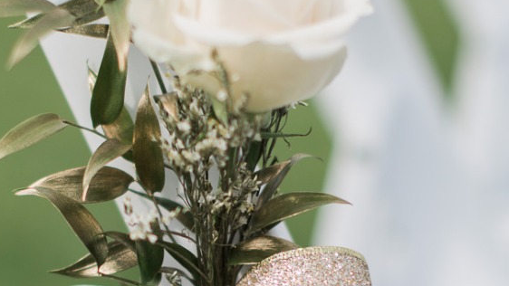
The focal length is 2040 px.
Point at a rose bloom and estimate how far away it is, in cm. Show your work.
Position in the image: (251, 17)
Edge pixels: (129, 14), (368, 14)
Apparent size = 368 - 129 = 239 px
Actual size ~ 7.6 cm
Distance = focal length * actual size / apparent size = 2040 * 7.6 / 239 = 64.9 cm
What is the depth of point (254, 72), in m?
0.646
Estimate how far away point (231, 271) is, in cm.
73.6
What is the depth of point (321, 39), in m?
0.633
